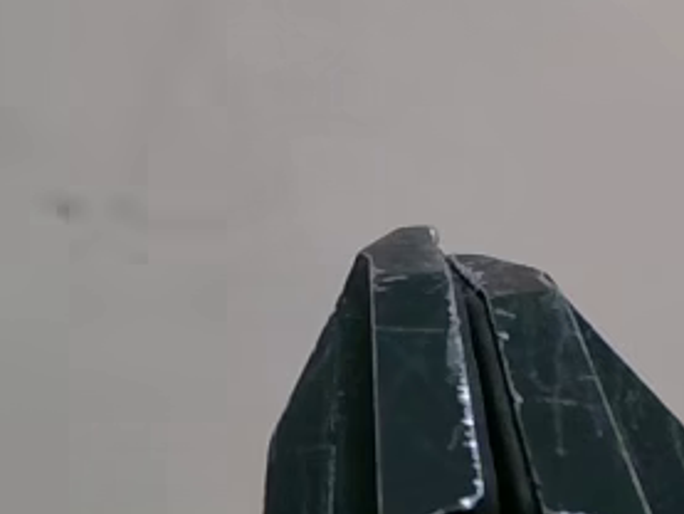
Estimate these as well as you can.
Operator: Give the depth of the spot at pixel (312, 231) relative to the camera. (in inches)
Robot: 6.4 in
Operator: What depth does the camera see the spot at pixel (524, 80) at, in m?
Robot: 0.199 m
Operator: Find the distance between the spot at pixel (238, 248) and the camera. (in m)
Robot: 0.157 m
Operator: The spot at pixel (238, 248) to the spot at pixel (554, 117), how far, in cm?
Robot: 7.7 cm
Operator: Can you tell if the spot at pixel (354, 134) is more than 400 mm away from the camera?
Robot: no
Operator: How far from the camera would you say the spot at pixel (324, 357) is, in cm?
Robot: 7.6 cm
